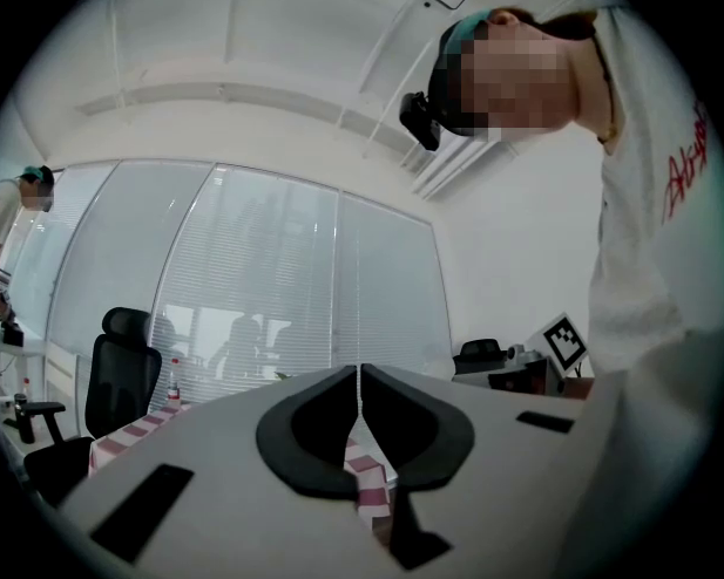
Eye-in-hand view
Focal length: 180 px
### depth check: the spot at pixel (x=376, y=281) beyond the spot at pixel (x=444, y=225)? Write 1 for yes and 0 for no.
0

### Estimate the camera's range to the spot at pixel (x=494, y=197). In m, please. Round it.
About 1.4m.

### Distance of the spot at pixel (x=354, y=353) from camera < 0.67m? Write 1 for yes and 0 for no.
0

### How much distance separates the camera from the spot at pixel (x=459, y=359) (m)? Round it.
About 1.4m.

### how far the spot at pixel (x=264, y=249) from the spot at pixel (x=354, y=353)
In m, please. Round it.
About 0.9m.

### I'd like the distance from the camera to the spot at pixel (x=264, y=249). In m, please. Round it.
About 1.0m.

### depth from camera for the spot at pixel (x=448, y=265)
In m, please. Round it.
About 1.8m.

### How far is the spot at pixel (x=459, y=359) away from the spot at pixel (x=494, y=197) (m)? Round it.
About 1.6m.

